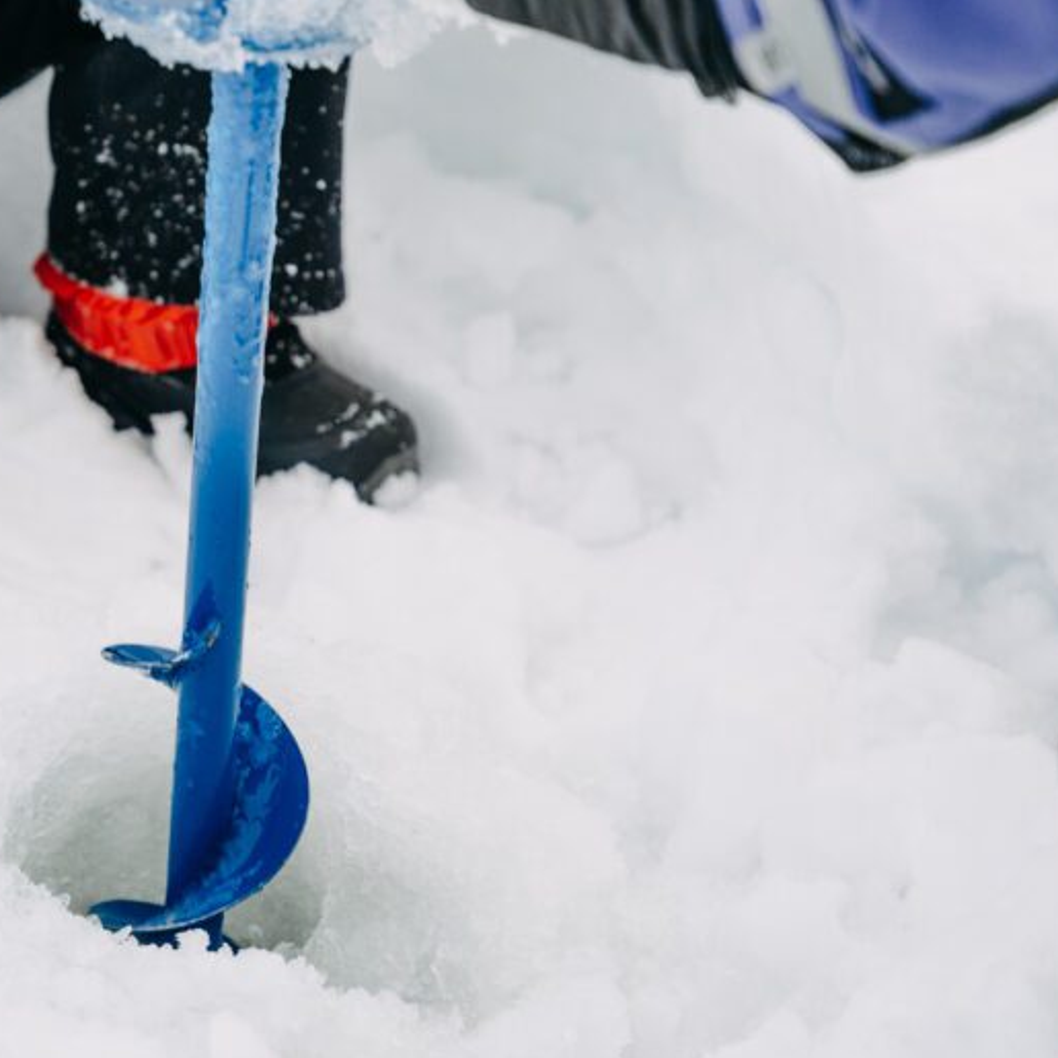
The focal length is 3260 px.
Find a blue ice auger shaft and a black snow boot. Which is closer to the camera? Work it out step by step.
Blue ice auger shaft: at (210, 687), depth ≈ 162.5 cm
Black snow boot: at (288, 407), depth ≈ 199.3 cm
Comparison: 162.5 < 199.3
Closer to the camera: blue ice auger shaft
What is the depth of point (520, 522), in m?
1.975
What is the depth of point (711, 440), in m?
2.006
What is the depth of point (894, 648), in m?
1.864
